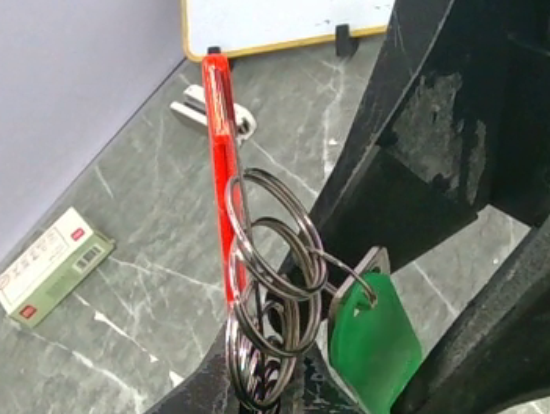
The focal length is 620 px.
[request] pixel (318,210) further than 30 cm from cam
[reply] No
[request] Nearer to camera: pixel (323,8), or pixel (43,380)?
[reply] pixel (43,380)
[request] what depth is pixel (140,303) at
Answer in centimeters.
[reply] 56.6
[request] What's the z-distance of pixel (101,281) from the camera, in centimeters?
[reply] 60.2
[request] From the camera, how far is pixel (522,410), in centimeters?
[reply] 38.4
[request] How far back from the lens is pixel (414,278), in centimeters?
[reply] 47.2
